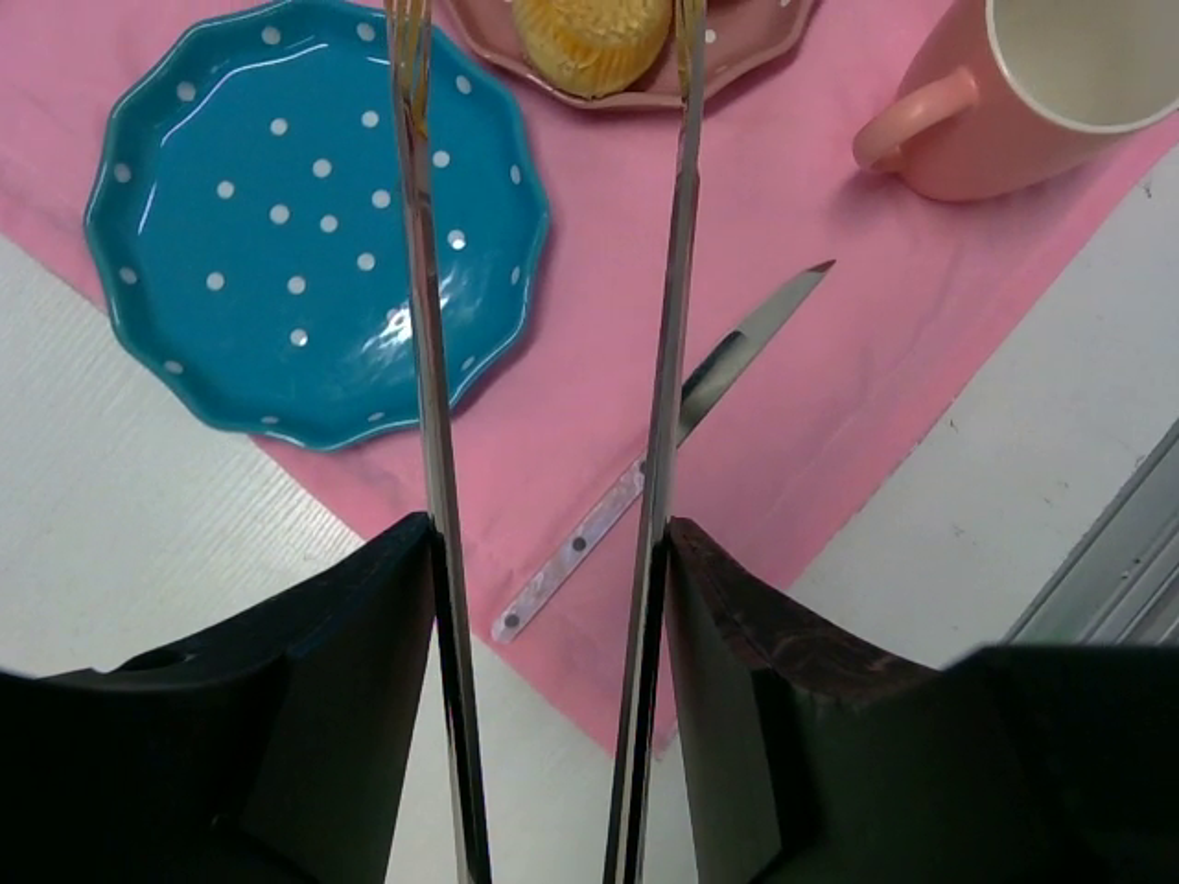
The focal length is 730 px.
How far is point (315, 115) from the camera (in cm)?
32.4
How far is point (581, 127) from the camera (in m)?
0.33
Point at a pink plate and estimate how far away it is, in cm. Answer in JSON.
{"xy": [759, 52], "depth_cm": 31.9}
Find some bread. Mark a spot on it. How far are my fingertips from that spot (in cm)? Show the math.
Where the fingertips would meet: pixel (549, 530), depth ~ 14.9 cm
Bread: pixel (590, 41), depth ~ 28.9 cm
Ahead = object depth - fingertip depth = 28.9 - 14.9 = 14.0 cm
Right of the fingertips ~ 1.1 cm
Down from the fingertips ~ -18.1 cm
Distance = sqrt(ahead**2 + right**2 + down**2) = sqrt(14.0**2 + 1.1**2 + (-18.1)**2) = 22.9 cm
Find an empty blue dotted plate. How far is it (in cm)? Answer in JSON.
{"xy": [277, 221], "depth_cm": 32.4}
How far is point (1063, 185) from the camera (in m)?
0.34
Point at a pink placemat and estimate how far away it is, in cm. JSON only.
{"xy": [885, 314], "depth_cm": 33.8}
